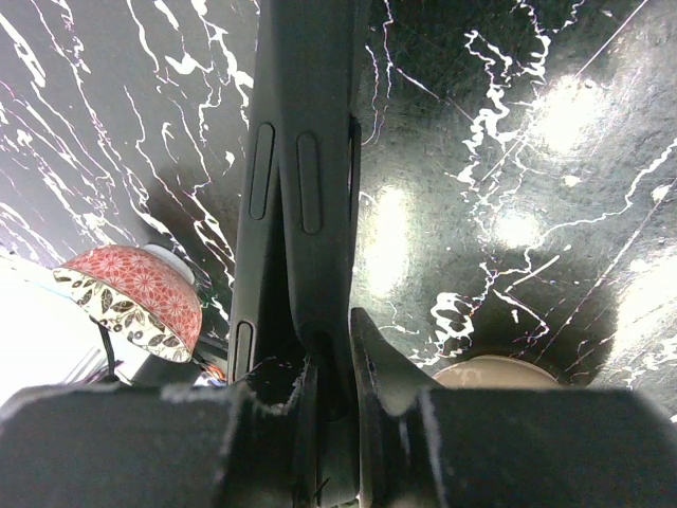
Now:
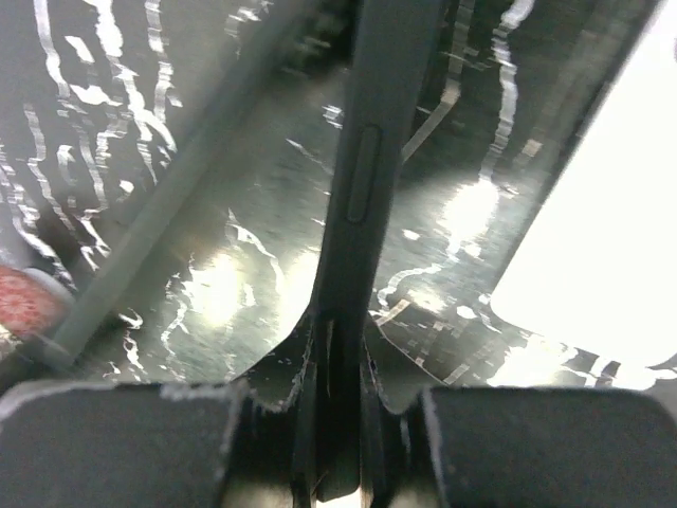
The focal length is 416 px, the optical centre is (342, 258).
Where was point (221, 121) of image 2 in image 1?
hidden
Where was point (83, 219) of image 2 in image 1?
[192, 195]
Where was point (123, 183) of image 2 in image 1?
[227, 155]
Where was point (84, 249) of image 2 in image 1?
[195, 223]
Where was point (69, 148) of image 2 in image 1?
[167, 125]
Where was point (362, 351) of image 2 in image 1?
on the gripper
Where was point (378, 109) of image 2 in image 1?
moved
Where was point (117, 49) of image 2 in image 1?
[203, 5]
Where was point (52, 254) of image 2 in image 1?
[167, 230]
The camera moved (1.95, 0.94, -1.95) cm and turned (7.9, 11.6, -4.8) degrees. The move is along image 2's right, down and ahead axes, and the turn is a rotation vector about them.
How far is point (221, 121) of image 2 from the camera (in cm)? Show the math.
Match in image 1: hidden, so can't triangulate
Depth by eye ~ 17.8 cm
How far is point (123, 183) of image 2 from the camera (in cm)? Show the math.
Match in image 1: (227, 155)
Lens distortion: small
With the camera's turn undone = (227, 155) rotated by (-7.9, -11.6, 4.8) degrees = (142, 195)
Shift in x = 142 - 123 = 19 px
Pixels from centre = 142 - 342 = -200 px
Depth = (focal length * move right - pixels from centre * move ahead) / shift = (416 * 1.95 - (-200) * (-1.95)) / 19 = (811.2 - 390) / 19 = 421.2 / 19 = 22.2 cm
